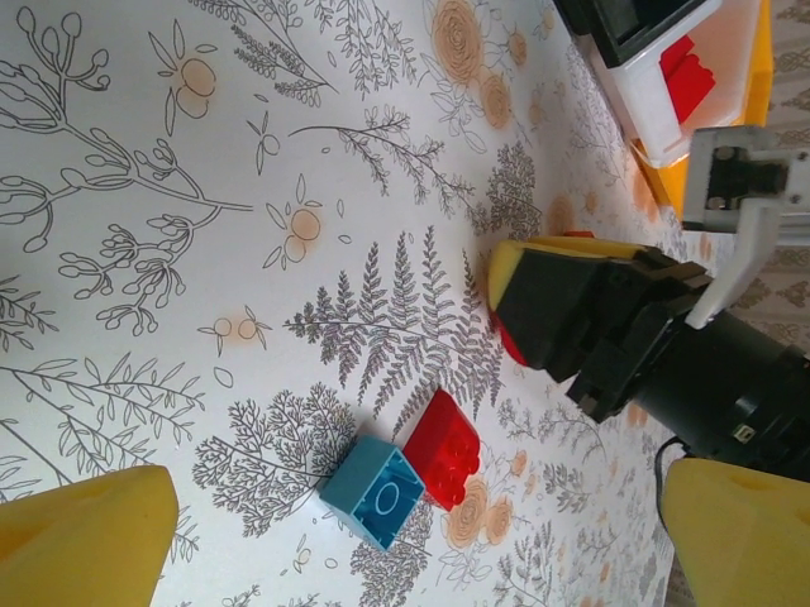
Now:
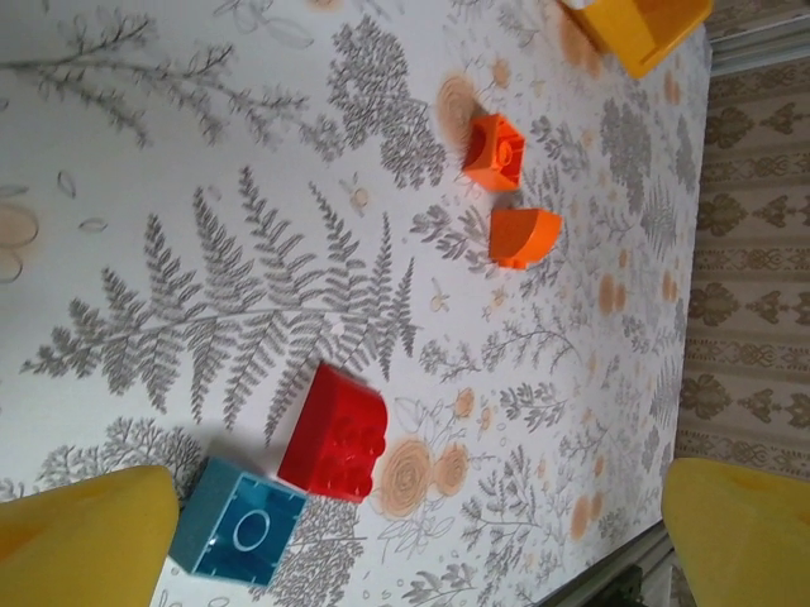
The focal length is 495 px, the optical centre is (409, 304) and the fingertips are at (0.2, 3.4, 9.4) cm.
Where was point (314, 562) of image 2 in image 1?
[394, 559]
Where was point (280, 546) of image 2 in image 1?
[400, 520]
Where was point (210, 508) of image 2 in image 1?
[366, 470]
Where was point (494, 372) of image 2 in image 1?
[543, 444]
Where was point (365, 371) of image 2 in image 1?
[463, 406]
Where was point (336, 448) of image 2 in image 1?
[446, 456]
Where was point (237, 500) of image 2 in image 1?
[387, 468]
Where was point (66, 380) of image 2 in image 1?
[302, 341]
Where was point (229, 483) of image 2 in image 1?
[384, 454]
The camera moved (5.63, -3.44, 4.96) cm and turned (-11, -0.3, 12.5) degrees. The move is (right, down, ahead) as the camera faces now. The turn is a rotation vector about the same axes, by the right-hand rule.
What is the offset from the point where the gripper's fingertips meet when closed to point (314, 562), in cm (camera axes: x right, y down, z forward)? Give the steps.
In image 1: (394, 559)
Lens distortion: small
With the camera's turn undone = (394, 559) rotated by (11, 0.3, -12.5) degrees = (439, 446)
Shift in x = 439 - 314 = 125 px
Pixels from centre = 439 - 409 = 30 px
Depth = (focal length * move right - pixels from centre * move ahead) / shift = (495 * 5.63 - 30 * 4.96) / 125 = (2786.85 - 148.8) / 125 = 2638.05 / 125 = 21.1 cm
Right of the camera = (x - centre x) * depth / focal length = (314 - 409) * 21.1 / 495 = -4.0 cm
Down from the camera = (y - centre y) * depth / focal length = (562 - 304) * 21.1 / 495 = 11.0 cm
Offset = (right, down, depth) - fingertips = (-4.0, 11.0, 21.1) - (0.2, 3.4, 9.4) = (-4.2, 7.6, 11.7) cm
Would the fingertips close on that exact spot? no
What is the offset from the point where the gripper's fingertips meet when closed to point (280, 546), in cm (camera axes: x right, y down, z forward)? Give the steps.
In image 1: (400, 520)
Lens distortion: small
With the camera's turn undone = (400, 520) rotated by (11, 0.3, -12.5) degrees = (437, 412)
Shift in x = 437 - 280 = 157 px
Pixels from centre = 437 - 409 = 28 px
Depth = (focal length * move right - pixels from centre * move ahead) / shift = (495 * 5.63 - 28 * 4.96) / 157 = (2786.85 - 138.88) / 157 = 2647.97 / 157 = 16.9 cm
Right of the camera ≈ -4.5 cm
Down from the camera ≈ 8.4 cm
Offset = (right, down, depth) - fingertips = (-4.5, 8.4, 16.9) - (0.2, 3.4, 9.4) = (-4.7, 5.0, 7.5) cm
Would the fingertips close on that exact spot? no
